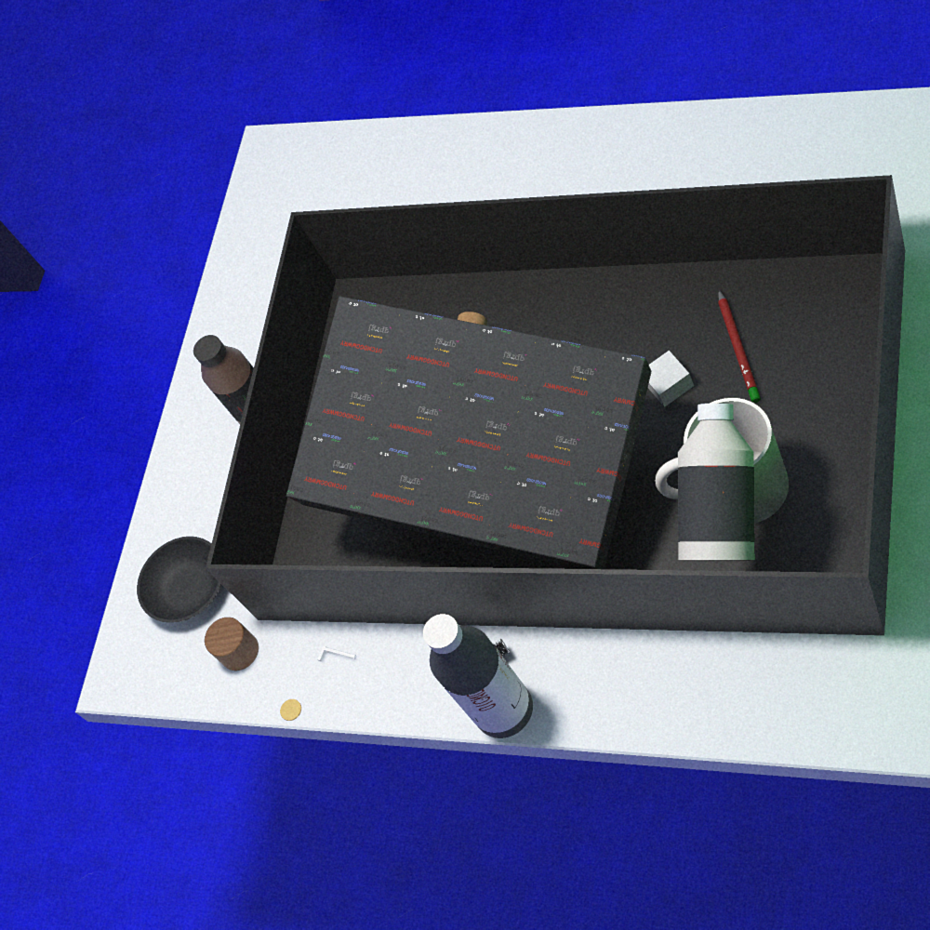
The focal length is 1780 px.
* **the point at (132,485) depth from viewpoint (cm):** 264
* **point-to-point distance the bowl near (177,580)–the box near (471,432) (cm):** 37
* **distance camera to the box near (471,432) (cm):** 161
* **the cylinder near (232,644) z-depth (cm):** 169
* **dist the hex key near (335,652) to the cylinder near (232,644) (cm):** 10
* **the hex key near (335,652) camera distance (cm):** 169
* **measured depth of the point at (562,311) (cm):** 180
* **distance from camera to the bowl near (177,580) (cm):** 179
